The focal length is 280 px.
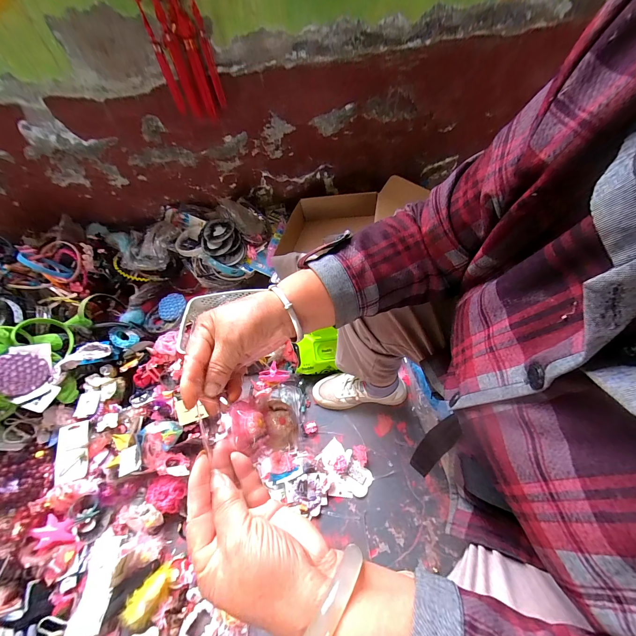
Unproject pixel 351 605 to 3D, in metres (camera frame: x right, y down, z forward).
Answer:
(0.021, 0.178, 0.175)

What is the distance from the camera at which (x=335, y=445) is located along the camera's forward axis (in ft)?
2.332

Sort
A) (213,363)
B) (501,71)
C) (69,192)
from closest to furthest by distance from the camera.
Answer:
(213,363)
(501,71)
(69,192)

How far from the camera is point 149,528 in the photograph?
62.2 centimetres

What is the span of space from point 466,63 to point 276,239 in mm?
761

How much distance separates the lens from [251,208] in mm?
968

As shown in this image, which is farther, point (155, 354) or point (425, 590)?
point (155, 354)

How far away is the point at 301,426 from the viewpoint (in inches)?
28.87

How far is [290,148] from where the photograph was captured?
0.999 m

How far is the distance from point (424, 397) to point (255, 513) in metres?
0.591

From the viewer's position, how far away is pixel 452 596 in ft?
0.619

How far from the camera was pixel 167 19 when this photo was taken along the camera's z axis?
678mm

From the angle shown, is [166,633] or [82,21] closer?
[166,633]

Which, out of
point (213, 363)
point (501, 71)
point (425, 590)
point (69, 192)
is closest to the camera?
point (425, 590)

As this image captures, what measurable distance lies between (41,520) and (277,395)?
0.554 metres

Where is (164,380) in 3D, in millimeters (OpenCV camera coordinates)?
(-455, 187, 842)

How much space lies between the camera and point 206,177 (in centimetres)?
103.3

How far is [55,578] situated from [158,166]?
1133 mm

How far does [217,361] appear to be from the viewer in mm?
254

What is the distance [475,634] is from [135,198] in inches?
52.98

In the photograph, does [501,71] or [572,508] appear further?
[501,71]

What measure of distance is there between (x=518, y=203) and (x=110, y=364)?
0.985 metres

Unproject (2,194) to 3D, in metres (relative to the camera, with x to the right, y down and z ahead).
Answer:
(-1.092, -0.429, 0.981)
